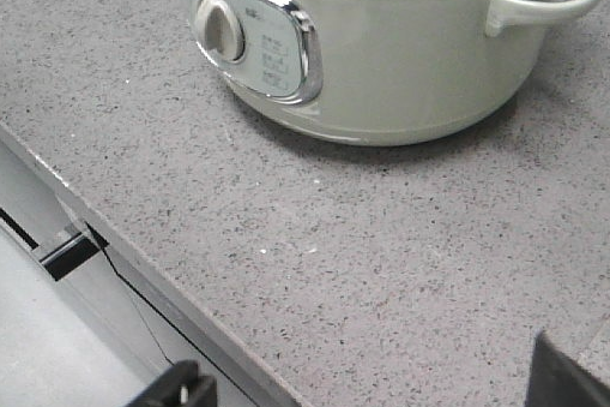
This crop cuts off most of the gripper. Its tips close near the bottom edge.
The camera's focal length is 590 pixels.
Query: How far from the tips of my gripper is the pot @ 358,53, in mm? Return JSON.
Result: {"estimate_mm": 244}
